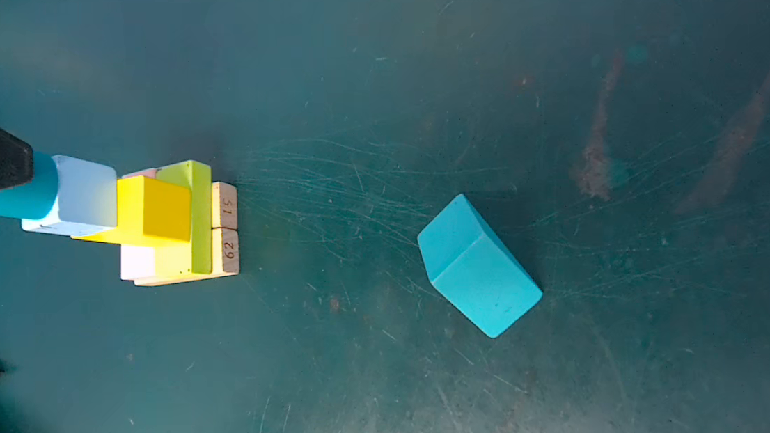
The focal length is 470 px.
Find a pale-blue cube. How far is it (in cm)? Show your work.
Position in the image: (473, 269)
Opposite edges: (442, 294), (503, 244)
Span in pixels = sqrt((503 - 442)**2 + (294 - 244)**2) = 79 px
True span ~ 3.1 cm
Distance from the camera = focal length * true span / span in pixels = 470 * 3.1 / 79 = 18.4 cm
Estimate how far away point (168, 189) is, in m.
0.24
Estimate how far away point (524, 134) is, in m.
0.21
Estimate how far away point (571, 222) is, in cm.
19.8
